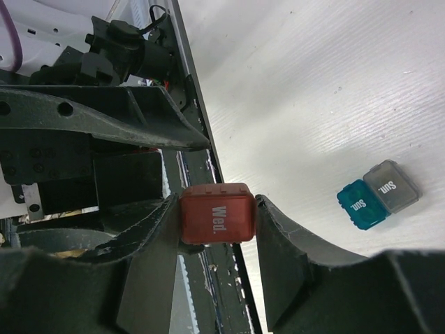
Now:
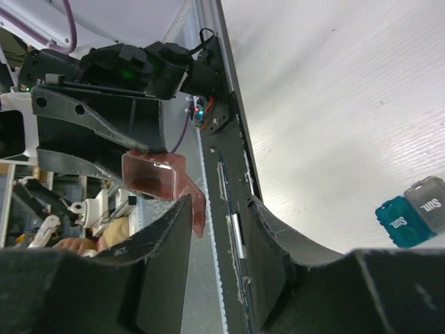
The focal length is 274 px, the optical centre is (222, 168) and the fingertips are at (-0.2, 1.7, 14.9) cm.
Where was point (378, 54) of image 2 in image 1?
[336, 39]
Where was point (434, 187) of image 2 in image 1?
[389, 170]
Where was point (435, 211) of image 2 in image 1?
[391, 193]
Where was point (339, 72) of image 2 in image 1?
[299, 56]
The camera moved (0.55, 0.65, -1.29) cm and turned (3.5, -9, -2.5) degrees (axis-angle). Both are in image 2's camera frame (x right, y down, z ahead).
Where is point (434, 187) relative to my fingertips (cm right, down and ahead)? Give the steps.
In image 1: (389, 170)
Lens distortion: small
With the camera's turn undone = (389, 170) rotated by (-3.5, 9, 2.5) degrees = (455, 197)
Parallax in x = 455 − 434 = 21 px
Pixels from centre = 455 − 222 = 233 px
Depth = (focal length × move right − pixels from centre × move ahead) / parallax = (274 × 0.55 − 233 × (-1.29)) / 21 = (150.7 − (-300.57)) / 21 = 451.27 / 21 = 21.5 cm
Right of the camera ≈ 16.9 cm
Down from the camera ≈ 1.5 cm
From the fingertips = (right, down, depth) − fingertips = (16.9, 1.5, 21.5) − (-0.2, 1.7, 14.9) = (17.1, -0.2, 6.6) cm
Is that point where the fingertips would close? no
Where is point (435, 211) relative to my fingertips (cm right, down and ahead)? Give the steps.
In image 1: (391, 193)
Lens distortion: small
With the camera's turn undone = (391, 193) rotated by (-3.5, 9, 2.5) degrees = (457, 224)
Parallax in x = 457 − 435 = 22 px
Pixels from centre = 457 − 222 = 235 px
Depth = (focal length × move right − pixels from centre × move ahead) / parallax = (274 × 0.55 − 235 × (-1.29)) / 22 = (150.7 − (-303.15)) / 22 = 453.85 / 22 = 20.6 cm
Right of the camera ≈ 16.3 cm
Down from the camera ≈ 3.3 cm
From the fingertips = (right, down, depth) − fingertips = (16.3, 3.3, 20.6) − (-0.2, 1.7, 14.9) = (16.5, 1.6, 5.7) cm
Is that point where the fingertips would close? no
